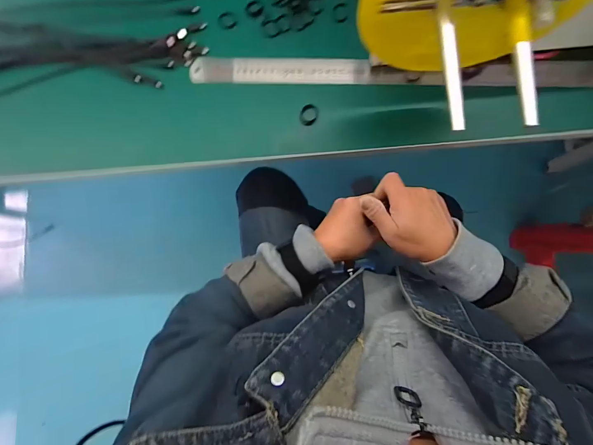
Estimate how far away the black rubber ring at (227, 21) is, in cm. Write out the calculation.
Edges: (217, 21), (238, 21)
True size ≈ 3.0 cm
Apparent size = 238 − 217 = 21 px
Focal length ≈ 310 px
Distance from the camera = focal length × true size ÷ apparent size = 310 × 3.0 ÷ 21 = 44.3 cm
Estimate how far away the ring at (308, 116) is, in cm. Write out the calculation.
Edges: (308, 104), (308, 126)
True size ≈ 3.1 cm
Apparent size = 126 − 104 = 22 px
Distance from the camera = focal length × true size ÷ apparent size = 310 × 3.1 ÷ 22 = 43.7 cm
